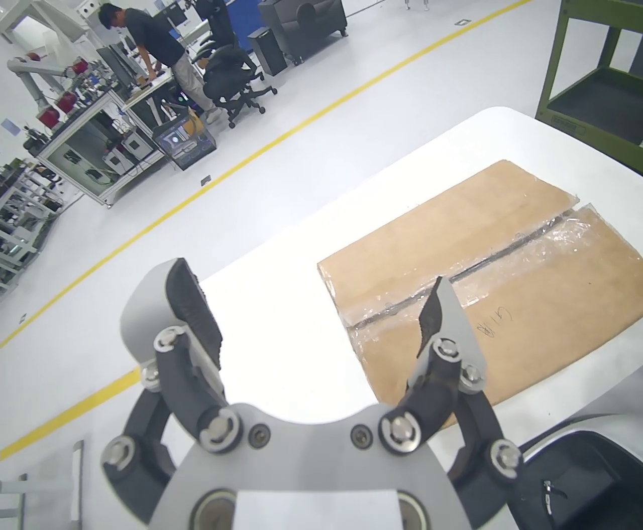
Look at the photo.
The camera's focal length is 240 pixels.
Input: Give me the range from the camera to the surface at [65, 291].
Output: Around 2274 mm.
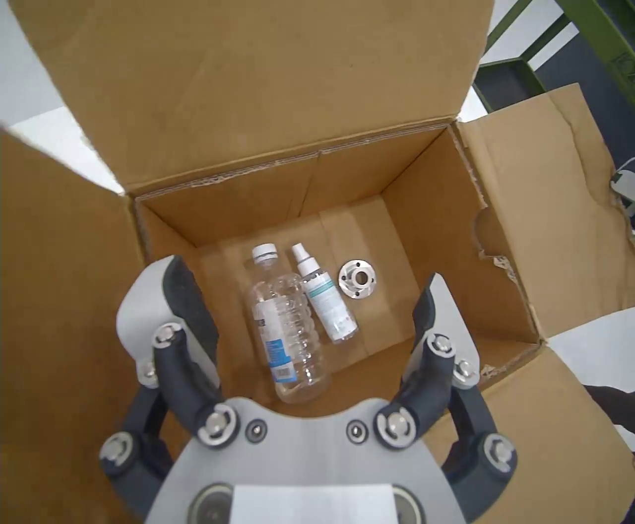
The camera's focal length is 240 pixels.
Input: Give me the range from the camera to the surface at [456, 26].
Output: Around 159 mm.
